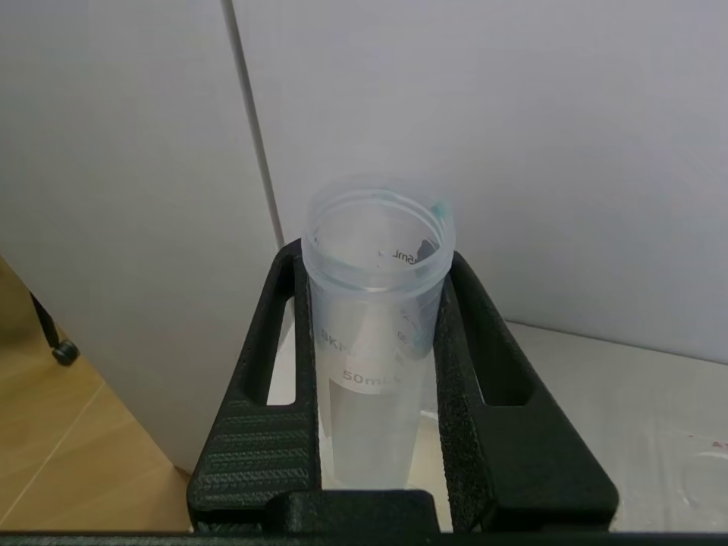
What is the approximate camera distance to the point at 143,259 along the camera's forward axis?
0.467 m

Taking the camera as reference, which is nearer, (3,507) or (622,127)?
(622,127)

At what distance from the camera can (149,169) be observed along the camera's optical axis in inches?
14.10

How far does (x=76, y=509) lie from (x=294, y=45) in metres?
1.239

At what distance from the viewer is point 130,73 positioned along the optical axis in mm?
295

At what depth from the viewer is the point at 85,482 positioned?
1.122m

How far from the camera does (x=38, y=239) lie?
0.528 meters

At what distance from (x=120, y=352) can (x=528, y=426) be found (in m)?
0.751

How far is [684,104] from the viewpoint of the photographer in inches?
8.38

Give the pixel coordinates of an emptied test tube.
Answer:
[377, 303]

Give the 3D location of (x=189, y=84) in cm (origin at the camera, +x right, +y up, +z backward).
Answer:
(-10.4, 11.2, -28.3)

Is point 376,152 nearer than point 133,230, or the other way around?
point 376,152

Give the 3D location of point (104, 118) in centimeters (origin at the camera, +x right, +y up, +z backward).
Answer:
(-18.7, 11.1, -33.6)

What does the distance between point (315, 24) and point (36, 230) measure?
0.447m

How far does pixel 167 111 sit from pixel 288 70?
10.1 cm

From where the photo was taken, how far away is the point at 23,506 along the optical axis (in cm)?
109.1

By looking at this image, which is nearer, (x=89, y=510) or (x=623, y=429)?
(x=623, y=429)

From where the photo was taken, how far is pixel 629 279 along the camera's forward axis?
0.934 feet
